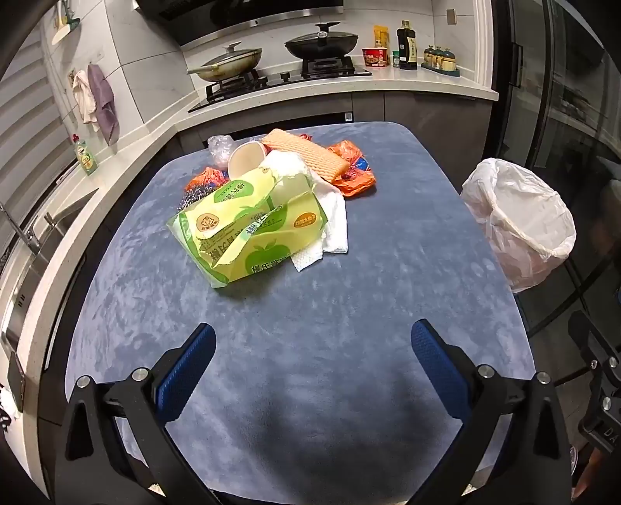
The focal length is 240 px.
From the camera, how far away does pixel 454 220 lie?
0.29 metres

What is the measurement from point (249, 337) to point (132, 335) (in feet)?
0.59

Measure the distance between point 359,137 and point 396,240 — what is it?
0.31m

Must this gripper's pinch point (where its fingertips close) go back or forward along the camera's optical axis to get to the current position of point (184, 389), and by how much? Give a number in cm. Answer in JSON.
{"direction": "back", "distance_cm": 5.7}

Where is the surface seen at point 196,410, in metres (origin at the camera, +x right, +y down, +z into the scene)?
(-0.116, 0.161, 0.182)

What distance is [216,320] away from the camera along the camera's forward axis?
0.812 feet

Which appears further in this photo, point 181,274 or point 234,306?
point 181,274

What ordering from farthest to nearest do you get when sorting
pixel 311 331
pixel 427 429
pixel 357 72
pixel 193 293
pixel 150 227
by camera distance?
1. pixel 357 72
2. pixel 150 227
3. pixel 193 293
4. pixel 311 331
5. pixel 427 429

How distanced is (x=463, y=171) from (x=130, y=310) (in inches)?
50.32

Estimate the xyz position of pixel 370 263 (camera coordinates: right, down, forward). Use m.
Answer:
(0.068, 0.013, 0.270)

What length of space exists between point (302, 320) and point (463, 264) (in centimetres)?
20.3

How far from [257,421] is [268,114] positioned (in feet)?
2.88

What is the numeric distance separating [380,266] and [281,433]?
20.5 cm

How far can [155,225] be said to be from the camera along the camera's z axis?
38.6cm

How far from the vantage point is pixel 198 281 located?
0.939 feet

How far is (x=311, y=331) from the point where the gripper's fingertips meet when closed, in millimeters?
108

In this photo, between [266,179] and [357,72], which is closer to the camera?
[266,179]

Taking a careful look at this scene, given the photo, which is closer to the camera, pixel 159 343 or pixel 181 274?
pixel 159 343

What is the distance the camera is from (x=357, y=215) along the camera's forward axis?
1.053 feet

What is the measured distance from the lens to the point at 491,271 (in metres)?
0.24

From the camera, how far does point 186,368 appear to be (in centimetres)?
7.8

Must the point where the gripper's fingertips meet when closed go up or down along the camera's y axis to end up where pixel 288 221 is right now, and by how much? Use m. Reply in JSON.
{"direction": "up", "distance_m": 0.066}

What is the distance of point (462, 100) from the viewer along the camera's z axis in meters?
0.66

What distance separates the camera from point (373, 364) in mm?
199

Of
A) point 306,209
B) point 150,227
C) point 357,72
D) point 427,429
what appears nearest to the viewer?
point 427,429

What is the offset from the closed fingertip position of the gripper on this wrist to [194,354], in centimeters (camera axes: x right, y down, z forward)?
(-4.9, 0.9, -4.5)

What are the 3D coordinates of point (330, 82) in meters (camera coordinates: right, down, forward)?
(0.065, -0.580, 0.667)
